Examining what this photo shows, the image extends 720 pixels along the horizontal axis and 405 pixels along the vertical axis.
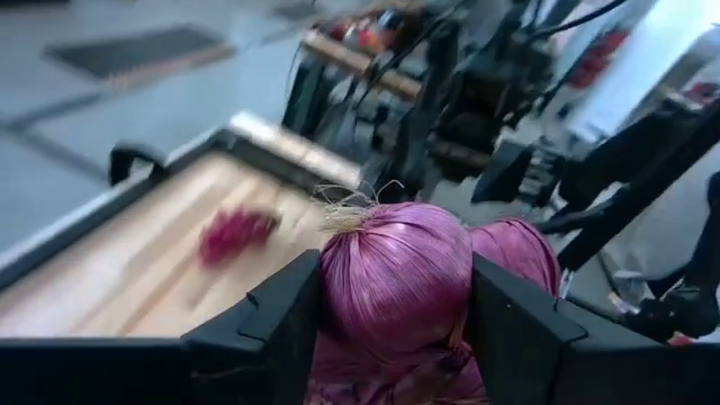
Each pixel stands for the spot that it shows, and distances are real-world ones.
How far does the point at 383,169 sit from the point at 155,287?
0.42 meters

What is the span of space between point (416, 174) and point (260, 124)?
1.379 ft

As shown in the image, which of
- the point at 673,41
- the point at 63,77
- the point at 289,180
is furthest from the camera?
the point at 673,41

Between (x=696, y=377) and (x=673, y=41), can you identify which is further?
(x=673, y=41)

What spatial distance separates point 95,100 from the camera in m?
2.10

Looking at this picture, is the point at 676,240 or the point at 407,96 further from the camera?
the point at 676,240

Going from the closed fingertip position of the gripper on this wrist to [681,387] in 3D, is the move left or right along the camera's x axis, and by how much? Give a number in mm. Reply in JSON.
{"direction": "right", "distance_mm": 25}

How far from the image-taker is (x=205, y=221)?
60.0 cm

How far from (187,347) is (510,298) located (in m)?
0.06

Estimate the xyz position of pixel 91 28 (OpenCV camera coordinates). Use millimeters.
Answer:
(-2033, -1328, 2704)

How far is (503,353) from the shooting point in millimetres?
77

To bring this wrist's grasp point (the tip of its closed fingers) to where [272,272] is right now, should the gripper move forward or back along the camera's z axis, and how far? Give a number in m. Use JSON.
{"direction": "forward", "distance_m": 0.463}

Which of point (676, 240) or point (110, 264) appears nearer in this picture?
point (110, 264)

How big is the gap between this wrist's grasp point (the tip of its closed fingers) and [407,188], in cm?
58.0

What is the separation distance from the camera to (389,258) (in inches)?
3.64

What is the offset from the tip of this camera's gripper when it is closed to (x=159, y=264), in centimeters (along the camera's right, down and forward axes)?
(-29.7, 6.5, 40.1)

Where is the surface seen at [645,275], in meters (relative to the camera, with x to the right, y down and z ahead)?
(2.024, 0.499, 2.575)

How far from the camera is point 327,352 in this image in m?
0.10

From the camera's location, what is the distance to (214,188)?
66.5 cm

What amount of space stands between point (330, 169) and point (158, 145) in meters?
1.59

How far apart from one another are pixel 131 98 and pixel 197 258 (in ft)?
7.22

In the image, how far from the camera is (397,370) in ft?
0.34

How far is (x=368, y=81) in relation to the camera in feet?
5.33

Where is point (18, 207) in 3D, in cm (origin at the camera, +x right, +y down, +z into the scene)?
(-135.5, 0.9, 142.0)

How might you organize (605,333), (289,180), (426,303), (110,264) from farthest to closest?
(289,180), (110,264), (426,303), (605,333)

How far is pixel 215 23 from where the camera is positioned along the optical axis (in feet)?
12.10

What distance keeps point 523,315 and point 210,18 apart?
447.8cm
